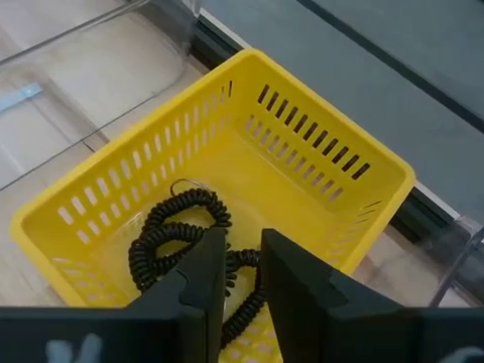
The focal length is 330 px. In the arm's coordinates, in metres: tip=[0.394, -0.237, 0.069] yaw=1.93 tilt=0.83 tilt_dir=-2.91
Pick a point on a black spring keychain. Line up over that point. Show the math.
Black spring keychain: at (151, 266)
Spot straight below the gripper: (213, 281)
Gap right in the image ≈ -0.032 m
Gap up in the image ≈ 0.002 m
Image right, in the arm's axes = (cos(yaw), sin(yaw)) = (cos(1.93), sin(1.93)) = (-0.352, 0.936)
Image up, in the arm's axes = (-sin(yaw), cos(yaw)) = (-0.936, -0.352)
Move = gap right · image right + gap up · image up = -0.032 · (-0.352, 0.936) + 0.002 · (-0.936, -0.352) = (0.009, -0.031) m
New position = tip + move = (0.394, -0.237) + (0.009, -0.031) = (0.403, -0.268) m
Distance to move = √(0.009² + (-0.031)²) = 0.032 m
Lined up before moving (within 0.02 m)? 0.032 ≥ 0.02, so no
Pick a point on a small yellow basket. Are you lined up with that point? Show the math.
Small yellow basket: at (247, 135)
Spot straight below the gripper: (213, 281)
Gap right in the image ≈ 0.022 m
Gap up in the image ≈ 0.092 m
Image right, in the arm's axes = (cos(yaw), sin(yaw)) = (cos(1.93), sin(1.93)) = (-0.352, 0.936)
Image up, in the arm's axes = (-sin(yaw), cos(yaw)) = (-0.936, -0.352)
Move = gap right · image right + gap up · image up = 0.022 · (-0.352, 0.936) + 0.092 · (-0.936, -0.352) = (-0.094, -0.012) m
New position = tip + move = (0.394, -0.237) + (-0.094, -0.012) = (0.300, -0.249) m
Distance to move = √((-0.094)² + (-0.012)²) = 0.095 m
Lined up (within 0.02 m)? 0.095 ≥ 0.02, so no
